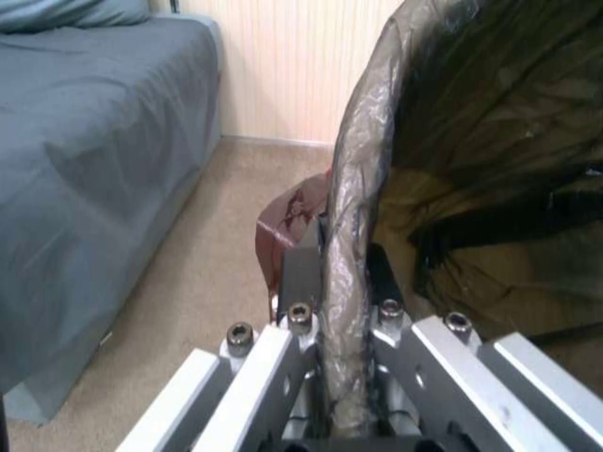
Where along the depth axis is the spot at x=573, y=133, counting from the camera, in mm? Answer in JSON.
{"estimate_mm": 164}
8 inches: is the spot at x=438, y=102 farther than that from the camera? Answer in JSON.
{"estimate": false}
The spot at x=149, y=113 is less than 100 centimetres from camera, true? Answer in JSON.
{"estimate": true}
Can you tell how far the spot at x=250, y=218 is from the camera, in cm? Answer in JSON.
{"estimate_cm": 78.9}
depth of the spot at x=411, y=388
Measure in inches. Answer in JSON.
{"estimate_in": 3.5}
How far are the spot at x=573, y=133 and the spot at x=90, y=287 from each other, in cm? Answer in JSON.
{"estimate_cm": 48.2}
